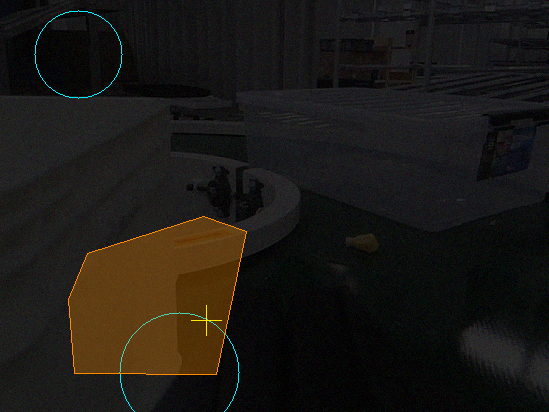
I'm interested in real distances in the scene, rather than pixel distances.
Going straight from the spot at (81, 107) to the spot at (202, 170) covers 69.4 centimetres.
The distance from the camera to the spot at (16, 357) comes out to 18.4 centimetres.
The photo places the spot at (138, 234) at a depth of 35.9 centimetres.
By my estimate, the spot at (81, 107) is 38.8 centimetres from the camera.
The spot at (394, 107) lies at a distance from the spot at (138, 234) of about 79.3 centimetres.
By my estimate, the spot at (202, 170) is 108.2 centimetres from the camera.
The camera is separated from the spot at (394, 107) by 104.3 centimetres.
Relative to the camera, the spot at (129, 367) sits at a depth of 36.7 centimetres.
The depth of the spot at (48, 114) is 38.7 centimetres.
